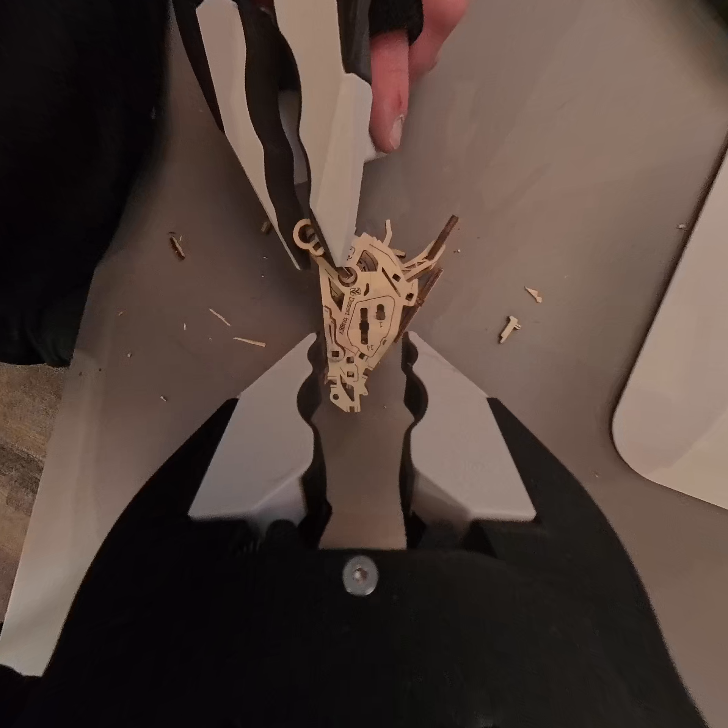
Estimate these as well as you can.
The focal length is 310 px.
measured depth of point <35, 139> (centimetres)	18.1
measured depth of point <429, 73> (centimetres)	19.3
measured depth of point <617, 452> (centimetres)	17.2
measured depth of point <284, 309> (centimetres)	21.7
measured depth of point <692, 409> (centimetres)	16.1
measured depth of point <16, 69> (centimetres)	16.0
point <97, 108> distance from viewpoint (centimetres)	20.6
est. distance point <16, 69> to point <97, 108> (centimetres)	5.0
